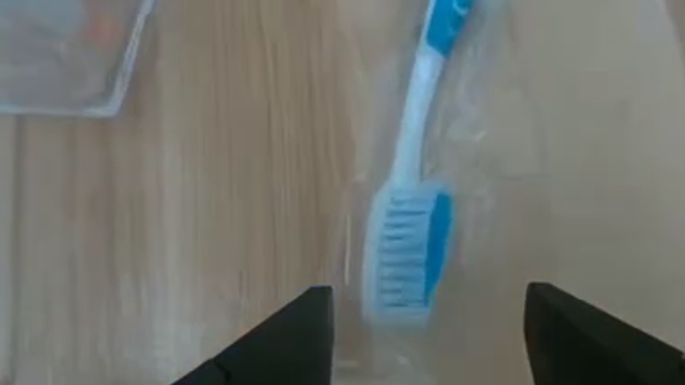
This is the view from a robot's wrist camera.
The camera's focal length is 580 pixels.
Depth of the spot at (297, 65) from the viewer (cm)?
14.2 cm
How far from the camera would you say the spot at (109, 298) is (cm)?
12.8 cm
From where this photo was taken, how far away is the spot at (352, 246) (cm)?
13.0 cm
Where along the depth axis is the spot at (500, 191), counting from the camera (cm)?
13.3 cm
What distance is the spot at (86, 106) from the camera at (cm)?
13.9 cm
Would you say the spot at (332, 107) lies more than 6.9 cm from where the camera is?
yep
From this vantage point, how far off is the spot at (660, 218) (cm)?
13.2 cm
